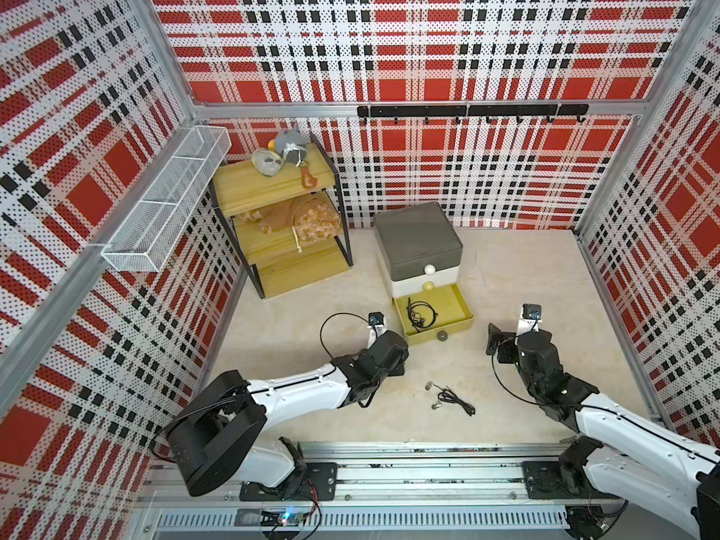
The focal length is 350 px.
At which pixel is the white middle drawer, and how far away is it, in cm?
(410, 283), 92.9 cm
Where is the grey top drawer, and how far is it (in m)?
(416, 239), 0.926 m
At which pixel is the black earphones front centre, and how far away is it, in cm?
(446, 395), 86.7 cm
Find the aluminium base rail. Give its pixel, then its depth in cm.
(428, 487), 75.1 cm
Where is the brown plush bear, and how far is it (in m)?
(316, 216), 0.904 m
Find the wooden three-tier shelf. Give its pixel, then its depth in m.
(284, 209), 0.913 m
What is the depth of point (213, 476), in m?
0.419
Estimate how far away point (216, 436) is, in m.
0.430
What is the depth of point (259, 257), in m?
0.949
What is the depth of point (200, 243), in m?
0.972
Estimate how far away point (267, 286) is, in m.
1.082
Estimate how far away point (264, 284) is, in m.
1.078
